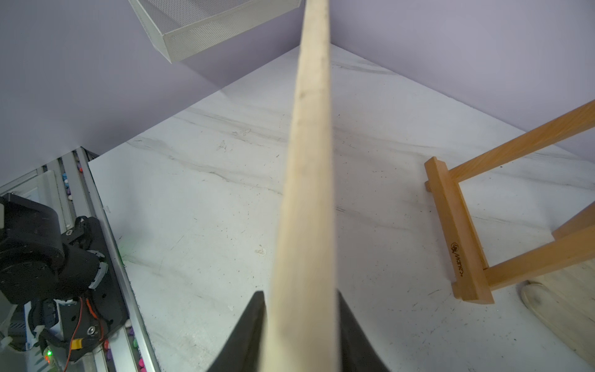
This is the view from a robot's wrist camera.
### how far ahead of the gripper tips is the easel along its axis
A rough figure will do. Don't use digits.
One hundred twelve millimetres.

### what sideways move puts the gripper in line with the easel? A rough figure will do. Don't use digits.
Two hundred nineteen millimetres right.

